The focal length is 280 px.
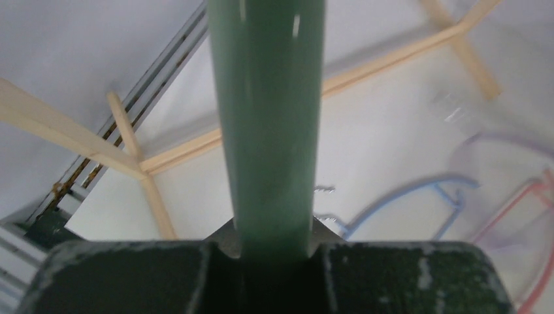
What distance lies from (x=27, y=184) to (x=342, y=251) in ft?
1.71

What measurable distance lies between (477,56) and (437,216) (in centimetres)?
30.6

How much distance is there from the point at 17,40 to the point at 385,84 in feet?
1.67

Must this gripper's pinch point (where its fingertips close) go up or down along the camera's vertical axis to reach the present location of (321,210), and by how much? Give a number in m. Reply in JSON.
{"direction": "down", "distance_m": 0.063}

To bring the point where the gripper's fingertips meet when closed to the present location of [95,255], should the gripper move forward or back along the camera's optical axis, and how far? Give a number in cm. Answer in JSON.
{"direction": "back", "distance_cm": 11.6}

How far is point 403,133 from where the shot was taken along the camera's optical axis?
0.48m

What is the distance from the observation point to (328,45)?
50.7 cm

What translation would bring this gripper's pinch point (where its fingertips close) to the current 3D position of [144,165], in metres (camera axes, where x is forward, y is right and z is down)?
(0.235, -0.183, -0.008)

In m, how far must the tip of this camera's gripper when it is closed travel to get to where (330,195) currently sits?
0.31

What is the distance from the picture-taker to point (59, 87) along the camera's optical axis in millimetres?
366

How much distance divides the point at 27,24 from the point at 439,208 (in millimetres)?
592

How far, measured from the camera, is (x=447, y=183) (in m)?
0.46

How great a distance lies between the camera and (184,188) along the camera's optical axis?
42.3 cm

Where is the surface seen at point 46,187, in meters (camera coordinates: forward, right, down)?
(0.434, -0.362, 0.046)

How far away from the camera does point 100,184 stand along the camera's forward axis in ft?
1.35

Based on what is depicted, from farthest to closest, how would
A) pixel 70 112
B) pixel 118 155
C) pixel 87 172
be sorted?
1. pixel 87 172
2. pixel 70 112
3. pixel 118 155

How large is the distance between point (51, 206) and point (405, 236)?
0.55 metres

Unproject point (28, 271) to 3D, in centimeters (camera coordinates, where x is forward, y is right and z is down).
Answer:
(37.5, -33.6, 15.3)

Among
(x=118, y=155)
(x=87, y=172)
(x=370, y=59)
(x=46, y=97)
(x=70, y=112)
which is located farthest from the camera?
(x=370, y=59)

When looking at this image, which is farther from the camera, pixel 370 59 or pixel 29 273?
pixel 370 59

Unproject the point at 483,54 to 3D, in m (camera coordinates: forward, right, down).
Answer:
(0.532, 0.392, -0.198)

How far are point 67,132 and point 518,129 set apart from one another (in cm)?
66.5

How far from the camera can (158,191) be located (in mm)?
416

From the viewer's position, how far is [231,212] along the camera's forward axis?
16.60 inches

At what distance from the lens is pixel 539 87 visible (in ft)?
1.73

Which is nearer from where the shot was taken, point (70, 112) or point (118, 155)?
point (118, 155)

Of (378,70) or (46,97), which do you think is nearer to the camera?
(46,97)
